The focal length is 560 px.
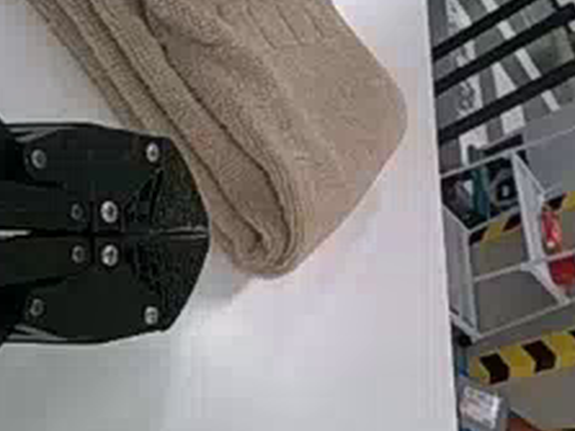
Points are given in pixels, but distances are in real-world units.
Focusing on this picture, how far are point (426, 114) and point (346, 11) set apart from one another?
0.122 m

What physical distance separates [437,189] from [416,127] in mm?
63

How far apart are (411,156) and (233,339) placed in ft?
0.912

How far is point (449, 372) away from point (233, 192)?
0.218 m

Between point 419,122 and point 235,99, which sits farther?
point 419,122

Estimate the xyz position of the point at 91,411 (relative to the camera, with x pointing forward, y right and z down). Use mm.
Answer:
(196, -63, 64)

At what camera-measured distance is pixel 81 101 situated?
0.263 m

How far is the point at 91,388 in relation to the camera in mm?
199

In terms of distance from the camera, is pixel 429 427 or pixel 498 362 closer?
pixel 429 427

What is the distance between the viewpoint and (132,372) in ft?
0.696

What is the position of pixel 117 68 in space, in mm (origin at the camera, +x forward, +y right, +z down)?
(262, -72, -64)

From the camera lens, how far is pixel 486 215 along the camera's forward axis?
8.123ft

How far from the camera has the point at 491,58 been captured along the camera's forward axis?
2.253 metres

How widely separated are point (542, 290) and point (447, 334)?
184.2 cm

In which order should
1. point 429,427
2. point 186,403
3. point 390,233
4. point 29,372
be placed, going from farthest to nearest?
point 390,233 → point 429,427 → point 186,403 → point 29,372

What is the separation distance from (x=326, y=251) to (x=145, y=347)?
5.28 inches

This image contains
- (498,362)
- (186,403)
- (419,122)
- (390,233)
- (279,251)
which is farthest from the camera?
(498,362)

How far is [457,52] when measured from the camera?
381.7 centimetres

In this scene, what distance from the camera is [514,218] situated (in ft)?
7.616

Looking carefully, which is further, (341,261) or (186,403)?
(341,261)

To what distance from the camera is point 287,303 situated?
0.286 metres

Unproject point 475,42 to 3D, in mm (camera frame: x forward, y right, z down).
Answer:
(4339, 1510, -1398)

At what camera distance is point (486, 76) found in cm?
410.4
